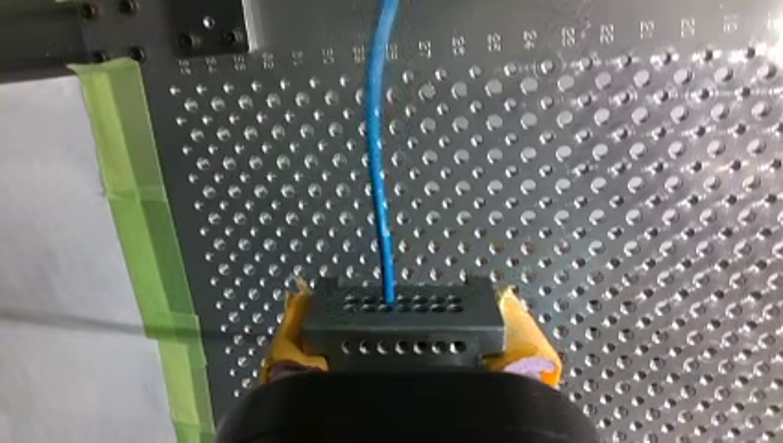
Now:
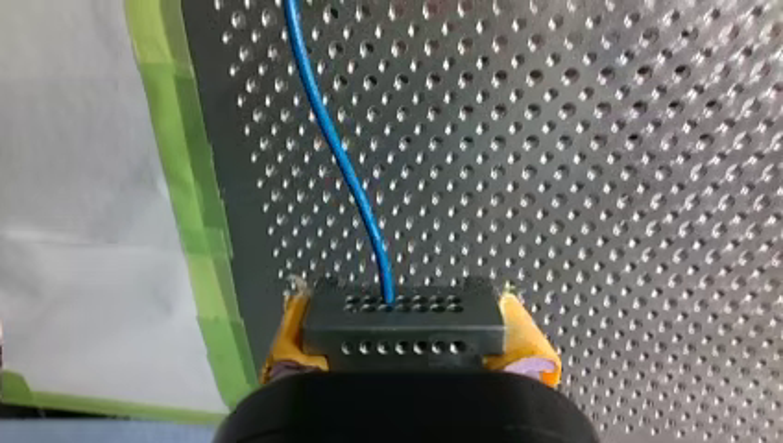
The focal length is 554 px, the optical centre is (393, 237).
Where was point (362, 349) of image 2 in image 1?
moved
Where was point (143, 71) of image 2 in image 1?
[176, 423]
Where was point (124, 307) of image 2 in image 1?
out of view
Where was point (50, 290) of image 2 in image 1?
out of view
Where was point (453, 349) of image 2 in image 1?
moved
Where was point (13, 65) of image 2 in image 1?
[76, 402]
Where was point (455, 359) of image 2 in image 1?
moved
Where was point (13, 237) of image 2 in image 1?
out of view
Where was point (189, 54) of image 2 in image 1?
[213, 417]
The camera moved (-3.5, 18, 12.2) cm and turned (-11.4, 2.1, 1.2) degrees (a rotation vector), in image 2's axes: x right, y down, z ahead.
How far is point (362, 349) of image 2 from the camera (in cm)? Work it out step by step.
In image 1: it moved, so can't triangulate
Depth ≈ 11.4 cm
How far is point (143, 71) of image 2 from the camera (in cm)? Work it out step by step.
In image 1: (176, 423)
Lens distortion: small
With the camera's turn undone = (176, 423) rotated by (11.4, -2.1, -1.2) degrees = (165, 313)
Parallax in y = 313 - 71 = 242 px
Pixels from centre = 313 - 237 = 76 px
Depth = (focal length * move down - pixels from centre * move ahead) / parallax = (554 * 18 - 76 * 12.2) / 242 = (9972 - 927.2) / 242 = 9044.8 / 242 = 37.4 cm
